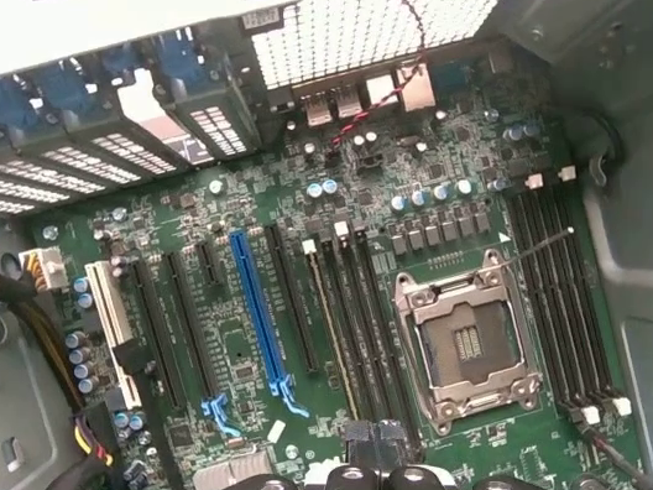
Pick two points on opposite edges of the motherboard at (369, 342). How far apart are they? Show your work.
Actual size ≈ 30.9 cm
Edges: (113, 422), (597, 272)
Size in pixels = √((597 - 113)² + (422 - 272)²) = 507 px
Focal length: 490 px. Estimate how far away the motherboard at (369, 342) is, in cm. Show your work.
Depth = focal length × actual size / size in pixels = 490 × 30.9 / 507 = 29.9 cm
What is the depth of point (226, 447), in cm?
29.7
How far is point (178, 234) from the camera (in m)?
0.290
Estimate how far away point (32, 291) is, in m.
0.244
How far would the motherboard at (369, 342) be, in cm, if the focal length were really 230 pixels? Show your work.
Depth = focal length × actual size / size in pixels = 230 × 30.9 / 507 = 14.0 cm
